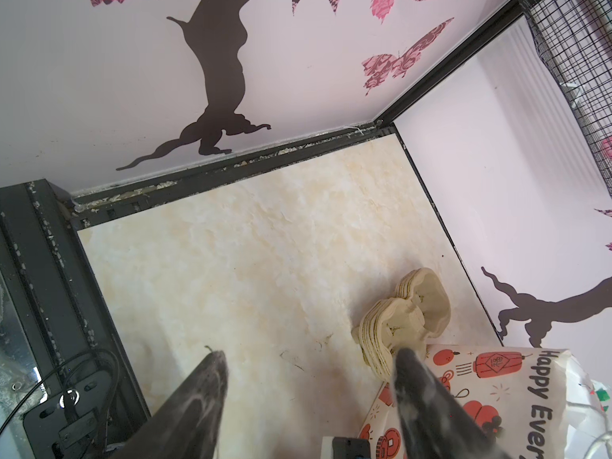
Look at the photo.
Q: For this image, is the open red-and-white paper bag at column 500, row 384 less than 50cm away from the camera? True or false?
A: True
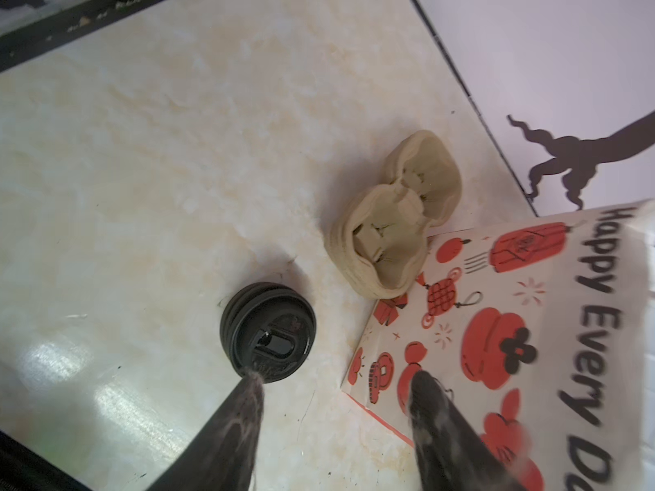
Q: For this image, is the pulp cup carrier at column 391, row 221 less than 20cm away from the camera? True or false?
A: False
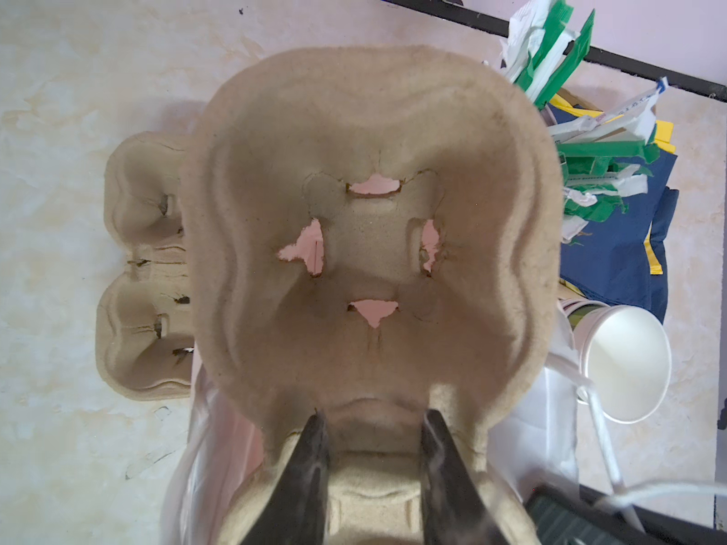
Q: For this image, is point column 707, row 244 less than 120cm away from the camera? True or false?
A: True
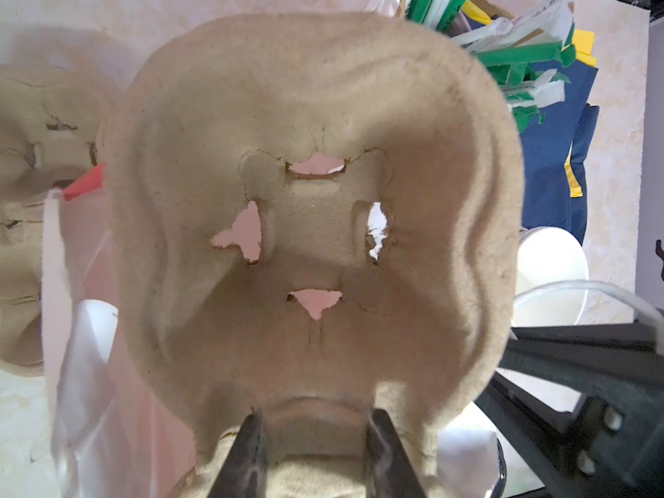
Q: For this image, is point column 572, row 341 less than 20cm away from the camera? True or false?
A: True
